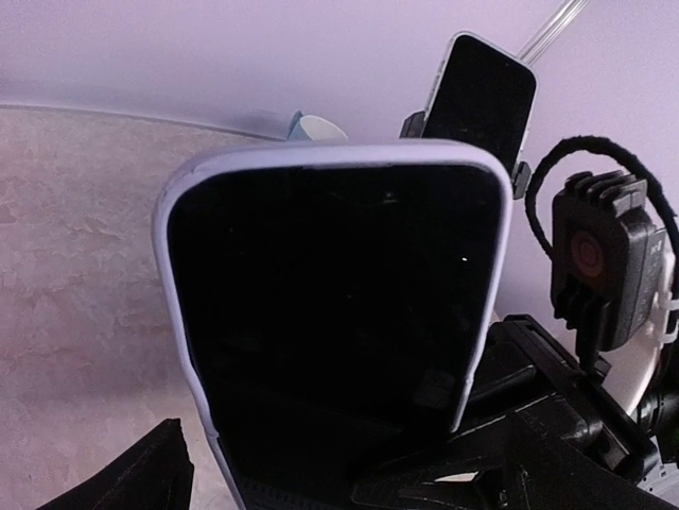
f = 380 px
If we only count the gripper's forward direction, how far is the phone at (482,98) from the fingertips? 187 mm
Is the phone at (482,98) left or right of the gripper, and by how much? 95 mm right
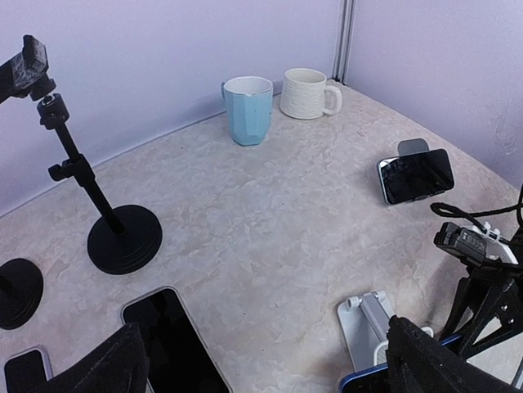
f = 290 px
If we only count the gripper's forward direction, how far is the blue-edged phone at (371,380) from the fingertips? 47 mm
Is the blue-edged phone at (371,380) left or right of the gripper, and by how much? 91 mm right
